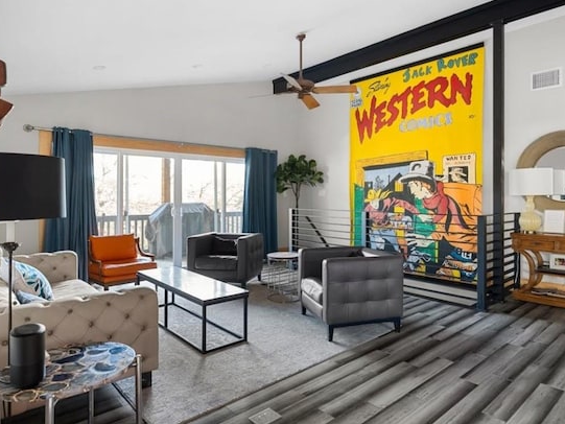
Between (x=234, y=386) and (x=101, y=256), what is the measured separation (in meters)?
3.21

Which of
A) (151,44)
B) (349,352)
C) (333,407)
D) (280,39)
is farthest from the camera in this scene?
(280,39)

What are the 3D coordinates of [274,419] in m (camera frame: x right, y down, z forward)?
(-0.05, 1.17, 2.14)

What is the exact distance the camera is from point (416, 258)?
5.72 metres

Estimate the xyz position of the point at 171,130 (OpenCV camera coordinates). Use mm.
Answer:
(-1788, -1326, 6229)

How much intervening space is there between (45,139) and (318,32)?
3.84 metres

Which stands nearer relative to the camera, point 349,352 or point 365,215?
point 349,352

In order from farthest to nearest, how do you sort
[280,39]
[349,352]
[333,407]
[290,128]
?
[290,128], [280,39], [349,352], [333,407]

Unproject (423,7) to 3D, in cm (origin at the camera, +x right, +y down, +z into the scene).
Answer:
(166, -240, 447)

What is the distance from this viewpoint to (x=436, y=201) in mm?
5482

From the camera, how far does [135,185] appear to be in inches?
237

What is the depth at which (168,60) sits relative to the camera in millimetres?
4710

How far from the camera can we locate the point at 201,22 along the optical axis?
12.5 ft

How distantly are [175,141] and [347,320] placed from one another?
4289mm

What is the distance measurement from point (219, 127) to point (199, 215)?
1.59 meters

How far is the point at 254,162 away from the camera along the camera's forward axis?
7.08m

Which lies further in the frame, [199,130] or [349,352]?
[199,130]

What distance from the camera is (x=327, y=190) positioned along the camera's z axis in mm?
7321

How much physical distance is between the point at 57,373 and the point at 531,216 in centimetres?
466

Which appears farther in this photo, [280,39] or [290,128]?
[290,128]

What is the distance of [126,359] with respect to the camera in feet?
5.57

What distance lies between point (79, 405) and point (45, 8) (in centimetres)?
263

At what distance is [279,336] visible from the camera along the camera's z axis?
339 centimetres
